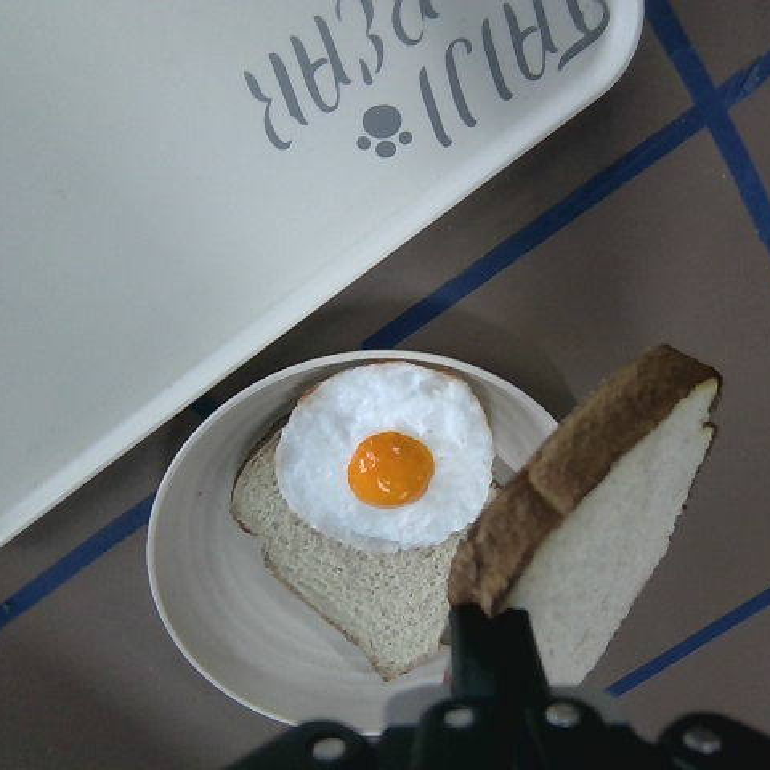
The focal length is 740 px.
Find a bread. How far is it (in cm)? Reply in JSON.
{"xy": [570, 541], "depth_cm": 15.9}
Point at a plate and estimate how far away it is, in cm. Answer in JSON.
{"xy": [243, 629], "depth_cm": 35.4}
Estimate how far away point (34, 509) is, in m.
0.321
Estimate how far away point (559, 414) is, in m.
0.343
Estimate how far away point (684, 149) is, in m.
0.306
